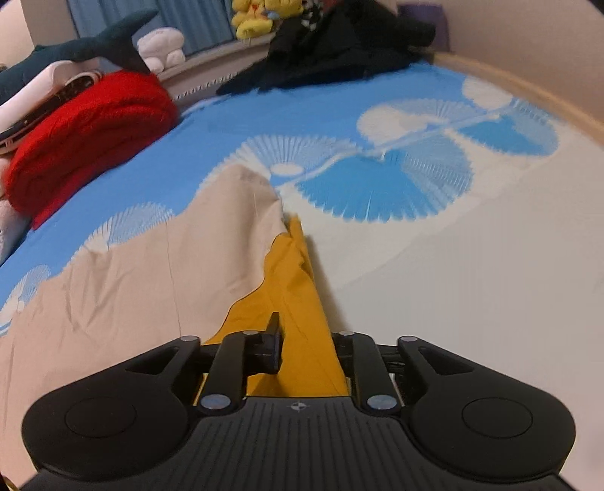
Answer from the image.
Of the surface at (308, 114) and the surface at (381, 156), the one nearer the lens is the surface at (381, 156).
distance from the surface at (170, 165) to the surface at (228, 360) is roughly 56 cm
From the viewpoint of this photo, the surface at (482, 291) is 21 cm away.
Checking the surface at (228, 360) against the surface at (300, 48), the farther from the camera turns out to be the surface at (300, 48).
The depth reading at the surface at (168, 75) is 91 cm.
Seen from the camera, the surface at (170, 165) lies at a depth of 53 cm.
